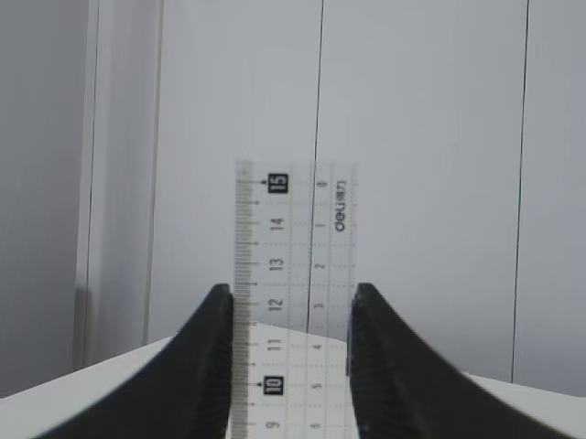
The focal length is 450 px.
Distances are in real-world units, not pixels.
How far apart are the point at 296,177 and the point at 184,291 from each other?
43.88 inches

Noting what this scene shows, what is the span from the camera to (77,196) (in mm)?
1320

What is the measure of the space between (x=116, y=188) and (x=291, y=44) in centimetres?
65.2

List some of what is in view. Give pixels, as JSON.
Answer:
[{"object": "clear plastic ruler", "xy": [293, 230]}]

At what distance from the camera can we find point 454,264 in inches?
33.78

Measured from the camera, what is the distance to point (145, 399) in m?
0.069

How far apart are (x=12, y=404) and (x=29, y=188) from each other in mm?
723

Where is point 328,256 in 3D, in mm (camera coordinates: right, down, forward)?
(8, 13, 106)

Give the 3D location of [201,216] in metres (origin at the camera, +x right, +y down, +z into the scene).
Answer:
(-0.233, 0.035, 1.126)

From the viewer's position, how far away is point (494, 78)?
2.719 ft

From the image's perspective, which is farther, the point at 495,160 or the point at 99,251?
the point at 99,251

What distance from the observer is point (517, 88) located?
0.812m

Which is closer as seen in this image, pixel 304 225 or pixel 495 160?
pixel 304 225

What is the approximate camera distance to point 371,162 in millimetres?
930

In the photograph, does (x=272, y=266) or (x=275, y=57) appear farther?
(x=275, y=57)

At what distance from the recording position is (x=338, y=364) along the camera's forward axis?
0.110 m

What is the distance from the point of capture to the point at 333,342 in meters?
0.109

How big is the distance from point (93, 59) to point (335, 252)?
140.0 centimetres
